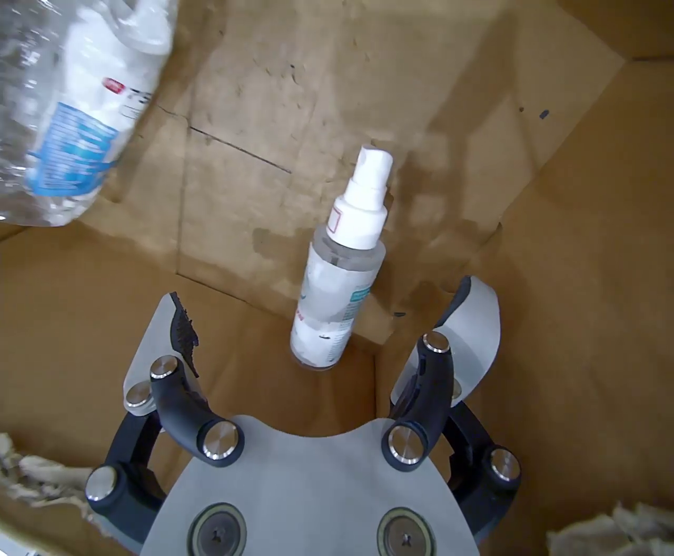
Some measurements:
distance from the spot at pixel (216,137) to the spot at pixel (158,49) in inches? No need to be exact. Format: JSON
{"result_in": 2}
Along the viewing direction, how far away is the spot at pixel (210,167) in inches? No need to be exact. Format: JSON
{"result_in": 6}
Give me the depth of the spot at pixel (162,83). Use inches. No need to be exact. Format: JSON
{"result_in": 5}
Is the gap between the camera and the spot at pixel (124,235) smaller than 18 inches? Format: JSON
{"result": true}
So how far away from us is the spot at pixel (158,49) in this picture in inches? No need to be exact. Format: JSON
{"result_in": 4}
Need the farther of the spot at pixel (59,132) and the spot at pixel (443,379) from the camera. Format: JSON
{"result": "spot at pixel (59,132)"}
